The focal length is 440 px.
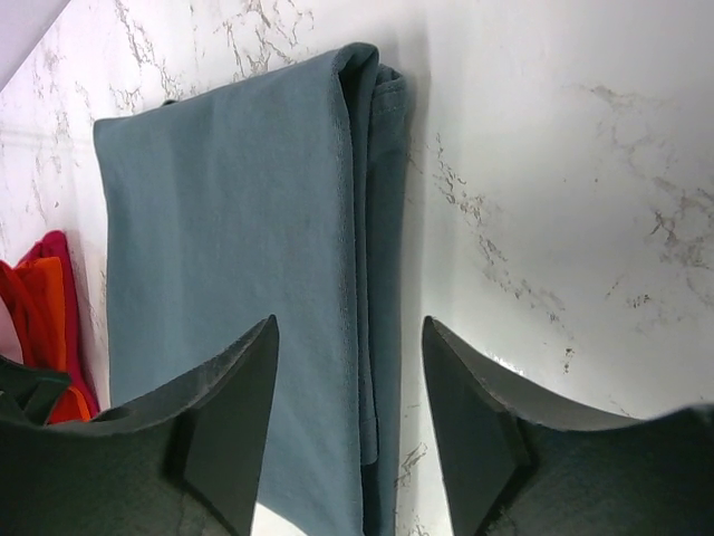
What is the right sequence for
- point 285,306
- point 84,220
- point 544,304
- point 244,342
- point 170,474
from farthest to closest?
point 84,220
point 285,306
point 544,304
point 244,342
point 170,474

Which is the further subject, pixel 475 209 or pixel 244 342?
pixel 475 209

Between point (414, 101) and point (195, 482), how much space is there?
0.16 metres

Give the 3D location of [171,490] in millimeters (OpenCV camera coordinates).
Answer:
(-27, 33, 65)

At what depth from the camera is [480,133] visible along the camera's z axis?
0.16m

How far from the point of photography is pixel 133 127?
0.890 ft

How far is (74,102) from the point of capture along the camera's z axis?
41.0 centimetres

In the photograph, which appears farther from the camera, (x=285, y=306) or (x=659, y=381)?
(x=285, y=306)

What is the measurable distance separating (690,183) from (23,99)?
0.64 metres

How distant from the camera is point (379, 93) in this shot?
6.58 inches

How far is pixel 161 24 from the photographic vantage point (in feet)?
0.98

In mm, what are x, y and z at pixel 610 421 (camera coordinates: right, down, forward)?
(40, 24, 67)

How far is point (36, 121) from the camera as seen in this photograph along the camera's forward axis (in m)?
0.48

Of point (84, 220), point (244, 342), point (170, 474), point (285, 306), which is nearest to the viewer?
point (170, 474)

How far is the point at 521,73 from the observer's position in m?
0.15

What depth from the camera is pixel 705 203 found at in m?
0.12

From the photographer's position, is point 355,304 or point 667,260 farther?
point 355,304

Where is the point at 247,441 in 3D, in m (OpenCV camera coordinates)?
(-0.027, 0.043, 0.107)

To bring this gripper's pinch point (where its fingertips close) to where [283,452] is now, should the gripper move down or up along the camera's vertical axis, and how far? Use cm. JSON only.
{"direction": "down", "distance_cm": 6.7}

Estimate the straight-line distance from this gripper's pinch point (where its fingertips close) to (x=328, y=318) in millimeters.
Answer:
28

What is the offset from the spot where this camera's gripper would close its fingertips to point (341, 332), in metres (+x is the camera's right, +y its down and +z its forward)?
(-0.003, 0.004, 0.023)

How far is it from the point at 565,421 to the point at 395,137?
0.429 feet

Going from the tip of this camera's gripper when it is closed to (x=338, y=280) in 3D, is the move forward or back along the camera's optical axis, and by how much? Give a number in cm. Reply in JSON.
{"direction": "forward", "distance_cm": 2.1}

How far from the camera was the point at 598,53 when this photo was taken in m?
0.14

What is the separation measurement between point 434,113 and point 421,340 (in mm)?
90

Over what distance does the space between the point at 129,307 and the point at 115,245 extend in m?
0.05

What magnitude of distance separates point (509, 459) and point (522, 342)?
0.322 ft
